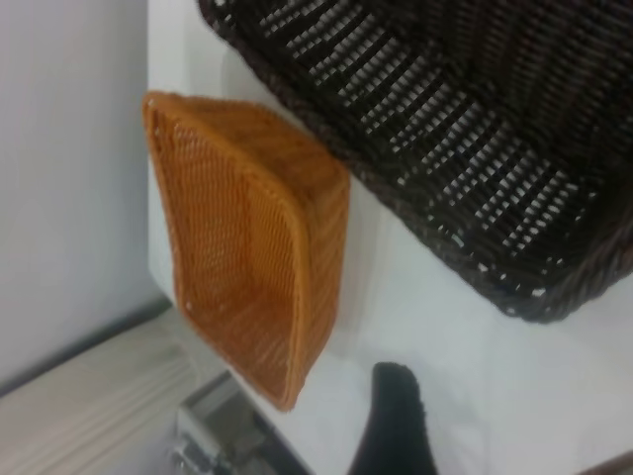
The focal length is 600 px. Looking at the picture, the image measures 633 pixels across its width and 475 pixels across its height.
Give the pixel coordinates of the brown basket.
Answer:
(247, 247)

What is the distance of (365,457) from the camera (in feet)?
0.29

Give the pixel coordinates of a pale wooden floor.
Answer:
[89, 417]

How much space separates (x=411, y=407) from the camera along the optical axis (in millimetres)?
105

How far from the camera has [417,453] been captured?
3.55 inches

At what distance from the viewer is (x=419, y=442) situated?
0.09m

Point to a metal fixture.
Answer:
(214,435)

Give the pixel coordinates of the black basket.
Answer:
[476,130]
